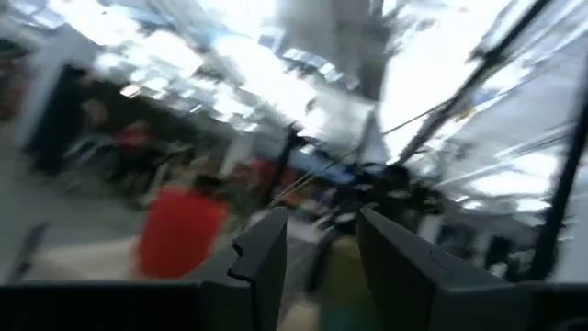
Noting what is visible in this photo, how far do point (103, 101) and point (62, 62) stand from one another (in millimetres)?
632

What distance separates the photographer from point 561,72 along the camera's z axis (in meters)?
2.551

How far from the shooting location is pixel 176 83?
4165 millimetres

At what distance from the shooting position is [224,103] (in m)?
4.370

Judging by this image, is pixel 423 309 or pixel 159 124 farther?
pixel 159 124

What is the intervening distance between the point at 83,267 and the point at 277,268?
33.0 cm

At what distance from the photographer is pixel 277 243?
3.17 inches

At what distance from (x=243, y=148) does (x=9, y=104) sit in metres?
2.760

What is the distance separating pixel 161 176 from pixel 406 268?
450.3 centimetres

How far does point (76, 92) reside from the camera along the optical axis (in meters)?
3.818

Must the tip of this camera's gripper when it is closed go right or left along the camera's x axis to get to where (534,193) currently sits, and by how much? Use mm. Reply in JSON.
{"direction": "right", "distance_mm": 3008}

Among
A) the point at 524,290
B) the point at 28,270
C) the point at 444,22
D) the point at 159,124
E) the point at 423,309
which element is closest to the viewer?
the point at 524,290

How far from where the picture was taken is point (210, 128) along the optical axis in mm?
4388

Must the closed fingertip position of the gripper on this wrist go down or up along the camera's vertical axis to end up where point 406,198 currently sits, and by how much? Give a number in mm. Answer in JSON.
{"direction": "down", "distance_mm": 44}

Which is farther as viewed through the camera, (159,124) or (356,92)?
(159,124)

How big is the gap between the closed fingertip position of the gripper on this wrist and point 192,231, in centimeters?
26.6

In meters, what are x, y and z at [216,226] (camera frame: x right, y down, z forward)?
(-0.098, 0.071, 0.362)

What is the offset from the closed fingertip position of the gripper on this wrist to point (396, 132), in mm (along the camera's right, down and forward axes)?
(1247, -470, 3636)

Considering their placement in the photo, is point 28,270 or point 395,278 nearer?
point 395,278

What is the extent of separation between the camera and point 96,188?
12.751 feet

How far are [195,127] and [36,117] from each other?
1.868 m

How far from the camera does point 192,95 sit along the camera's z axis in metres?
4.235

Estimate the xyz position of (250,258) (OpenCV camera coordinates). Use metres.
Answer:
(-0.010, 0.020, 0.067)

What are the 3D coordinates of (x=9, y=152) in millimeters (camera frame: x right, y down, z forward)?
(-3457, -199, 3548)

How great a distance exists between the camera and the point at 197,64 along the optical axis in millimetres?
4170

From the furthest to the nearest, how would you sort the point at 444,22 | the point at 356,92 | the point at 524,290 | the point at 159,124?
1. the point at 159,124
2. the point at 356,92
3. the point at 444,22
4. the point at 524,290

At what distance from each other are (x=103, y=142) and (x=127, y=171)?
0.477 m
